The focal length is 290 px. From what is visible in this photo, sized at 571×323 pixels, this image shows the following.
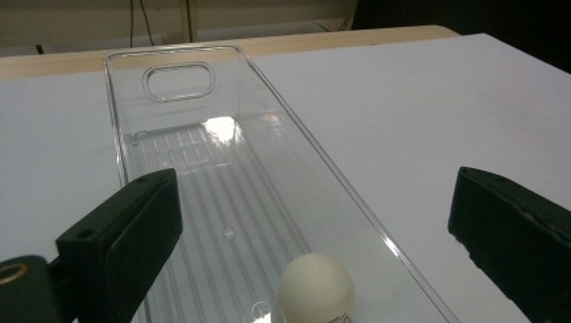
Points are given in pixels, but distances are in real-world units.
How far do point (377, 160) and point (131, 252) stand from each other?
0.243 m

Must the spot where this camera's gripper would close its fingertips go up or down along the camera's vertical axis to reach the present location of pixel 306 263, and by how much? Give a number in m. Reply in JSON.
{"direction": "down", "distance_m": 0.045}

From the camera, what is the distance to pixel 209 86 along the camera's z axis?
0.858ft

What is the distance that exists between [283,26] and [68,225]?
1668mm

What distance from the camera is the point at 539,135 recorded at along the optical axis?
0.343 meters

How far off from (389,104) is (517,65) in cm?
31.4

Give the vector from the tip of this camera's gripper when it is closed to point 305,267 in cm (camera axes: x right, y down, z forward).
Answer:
(0.0, 4.7, 3.6)

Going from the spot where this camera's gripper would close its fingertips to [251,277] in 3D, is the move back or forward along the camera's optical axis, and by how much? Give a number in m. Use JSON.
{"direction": "forward", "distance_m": 0.069}

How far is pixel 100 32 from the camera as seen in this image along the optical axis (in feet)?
4.086

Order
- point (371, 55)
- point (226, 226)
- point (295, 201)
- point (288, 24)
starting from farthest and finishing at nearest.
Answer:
point (288, 24) → point (371, 55) → point (295, 201) → point (226, 226)

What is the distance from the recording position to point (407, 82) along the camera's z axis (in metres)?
0.392

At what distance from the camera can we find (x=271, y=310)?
171mm

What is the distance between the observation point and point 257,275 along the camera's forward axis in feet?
0.603

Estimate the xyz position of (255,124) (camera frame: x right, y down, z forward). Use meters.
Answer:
(-0.030, -0.036, 0.286)

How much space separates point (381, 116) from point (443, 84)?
14.7 cm

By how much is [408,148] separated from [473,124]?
4.40 inches

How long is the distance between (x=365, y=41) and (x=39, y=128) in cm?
48.7

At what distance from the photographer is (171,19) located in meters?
1.350

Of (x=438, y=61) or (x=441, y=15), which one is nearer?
(x=438, y=61)

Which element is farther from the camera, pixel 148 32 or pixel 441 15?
pixel 148 32

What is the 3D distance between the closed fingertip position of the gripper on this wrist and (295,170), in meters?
0.139

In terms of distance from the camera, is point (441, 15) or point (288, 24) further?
point (288, 24)

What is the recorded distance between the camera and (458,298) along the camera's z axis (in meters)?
0.190

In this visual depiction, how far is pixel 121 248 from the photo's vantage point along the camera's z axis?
0.202 feet

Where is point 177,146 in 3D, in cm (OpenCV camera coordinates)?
(-9.4, -1.4, 25.2)

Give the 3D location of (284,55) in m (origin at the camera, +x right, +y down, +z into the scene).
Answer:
(-0.001, -0.145, 0.399)

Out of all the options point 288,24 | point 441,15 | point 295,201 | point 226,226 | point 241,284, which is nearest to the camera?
point 241,284
